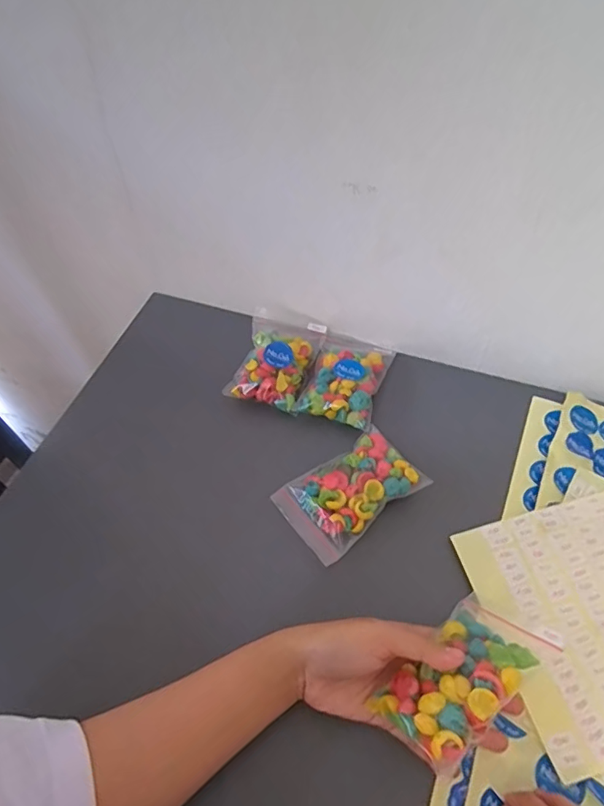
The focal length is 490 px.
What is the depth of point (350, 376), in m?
0.471
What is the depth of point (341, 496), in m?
0.406
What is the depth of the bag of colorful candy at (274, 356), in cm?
49.4
